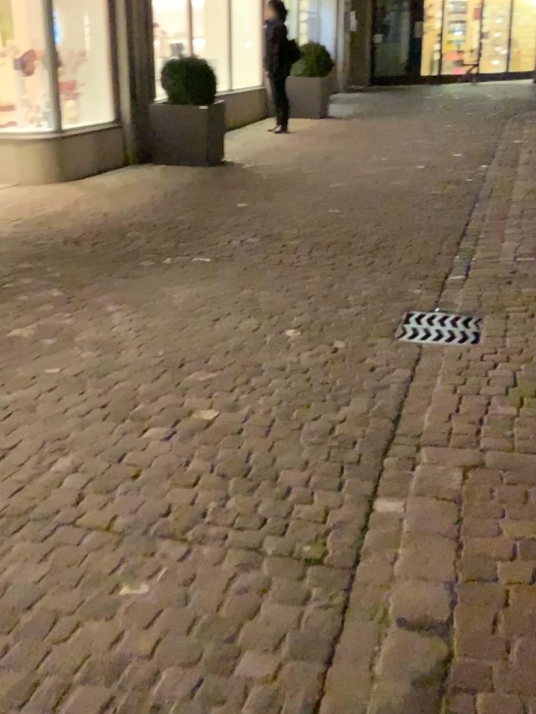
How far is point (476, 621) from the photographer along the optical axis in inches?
88.7

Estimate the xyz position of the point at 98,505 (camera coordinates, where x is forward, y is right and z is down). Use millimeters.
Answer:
(2765, -496, 433)

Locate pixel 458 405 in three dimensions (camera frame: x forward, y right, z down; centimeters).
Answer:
(357, 70, 18)

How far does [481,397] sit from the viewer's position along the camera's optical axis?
3652 millimetres

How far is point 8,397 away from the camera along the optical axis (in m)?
3.56

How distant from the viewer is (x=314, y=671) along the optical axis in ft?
6.77

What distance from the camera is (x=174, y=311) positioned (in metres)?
4.67

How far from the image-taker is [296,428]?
335cm

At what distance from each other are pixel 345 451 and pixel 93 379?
114 centimetres

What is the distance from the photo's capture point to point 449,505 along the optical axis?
283 cm

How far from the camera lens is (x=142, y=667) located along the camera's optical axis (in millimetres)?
2049

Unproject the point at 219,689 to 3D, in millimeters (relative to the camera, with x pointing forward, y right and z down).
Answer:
(1991, -101, 699)

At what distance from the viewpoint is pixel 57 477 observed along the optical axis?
9.61 feet
